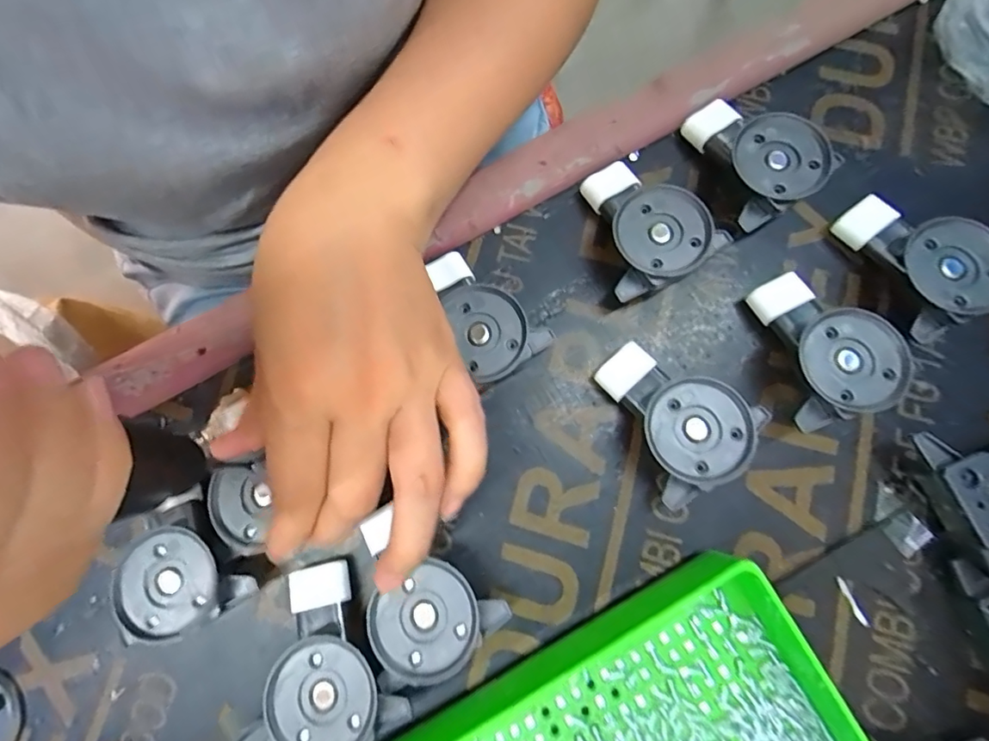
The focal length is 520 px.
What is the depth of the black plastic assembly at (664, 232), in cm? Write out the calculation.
Opposite edges: (616, 161), (676, 280)
Physical span ≈ 6.3 cm
Span in pixels = sqrt((676 - 616)^2 + (280 - 161)^2) = 133 px
Distance from the camera = focal length * physical span / span in pixels = 520 * 6.3 / 133 = 24.6 cm
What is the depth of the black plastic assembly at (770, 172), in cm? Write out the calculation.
Opposite edges: (715, 100), (785, 210)
Physical span ≈ 6.2 cm
Span in pixels = sqrt((785 - 715)^2 + (210 - 100)^2) = 130 px
Distance from the camera = focal length * physical span / span in pixels = 520 * 6.2 / 130 = 24.8 cm
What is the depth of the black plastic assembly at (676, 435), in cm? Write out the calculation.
Opposite edges: (629, 341), (711, 490)
Physical span ≈ 7.4 cm
Span in pixels = sqrt((711 - 629)^2 + (490 - 341)^2) = 170 px
Distance from the camera = focal length * physical span / span in pixels = 520 * 7.4 / 170 = 22.6 cm
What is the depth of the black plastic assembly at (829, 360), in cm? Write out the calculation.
Opposite edges: (787, 272), (849, 418)
Physical span ≈ 7.0 cm
Span in pixels = sqrt((849 - 787)^2 + (418 - 272)^2) = 159 px
Distance from the camera = focal length * physical span / span in pixels = 520 * 7.0 / 159 = 22.9 cm
